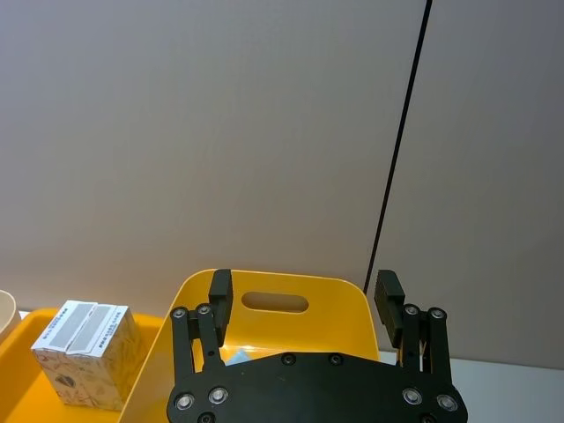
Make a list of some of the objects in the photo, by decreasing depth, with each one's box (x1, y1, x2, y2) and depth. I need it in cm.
- light blue object: [226, 349, 252, 366], 43.2 cm
- yellow plastic bin: [119, 270, 379, 423], 41.6 cm
- patterned cardboard box: [32, 301, 146, 410], 31.5 cm

